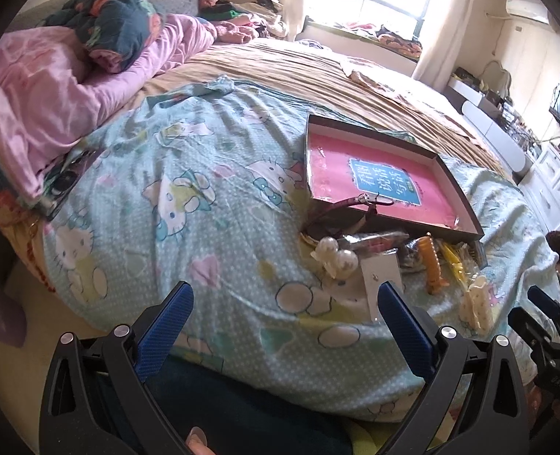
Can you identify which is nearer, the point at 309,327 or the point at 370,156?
the point at 309,327

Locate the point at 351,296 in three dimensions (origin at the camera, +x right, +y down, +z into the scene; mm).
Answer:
(70, 67, 205)

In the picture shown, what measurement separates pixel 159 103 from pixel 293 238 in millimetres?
435

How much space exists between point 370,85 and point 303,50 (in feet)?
2.255

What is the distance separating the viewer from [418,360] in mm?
64

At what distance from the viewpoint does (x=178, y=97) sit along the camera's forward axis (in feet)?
1.414

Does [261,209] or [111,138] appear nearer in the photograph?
[261,209]

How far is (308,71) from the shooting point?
74.5cm

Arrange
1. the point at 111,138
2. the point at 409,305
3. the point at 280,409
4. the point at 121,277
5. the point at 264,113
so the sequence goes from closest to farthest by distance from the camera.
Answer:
1. the point at 409,305
2. the point at 280,409
3. the point at 121,277
4. the point at 111,138
5. the point at 264,113

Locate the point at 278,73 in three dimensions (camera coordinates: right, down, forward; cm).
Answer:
(-0.6, -54.5, 66.3)

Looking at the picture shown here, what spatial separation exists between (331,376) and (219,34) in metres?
1.732

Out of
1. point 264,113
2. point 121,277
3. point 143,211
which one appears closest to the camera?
point 121,277

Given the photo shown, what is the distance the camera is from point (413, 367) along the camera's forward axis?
0.066m

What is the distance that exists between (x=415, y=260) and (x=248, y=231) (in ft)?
0.623

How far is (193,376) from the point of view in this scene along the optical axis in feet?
0.553

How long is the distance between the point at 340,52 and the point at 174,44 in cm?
237.7

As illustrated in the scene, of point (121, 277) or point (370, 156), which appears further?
point (370, 156)

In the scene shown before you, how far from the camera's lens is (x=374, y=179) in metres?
0.332

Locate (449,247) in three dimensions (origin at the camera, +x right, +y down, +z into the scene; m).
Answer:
(0.240, 0.030, 0.253)

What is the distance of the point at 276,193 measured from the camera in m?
0.282

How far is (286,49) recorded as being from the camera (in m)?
1.046

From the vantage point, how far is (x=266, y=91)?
51.9cm

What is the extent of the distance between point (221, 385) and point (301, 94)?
65.5cm
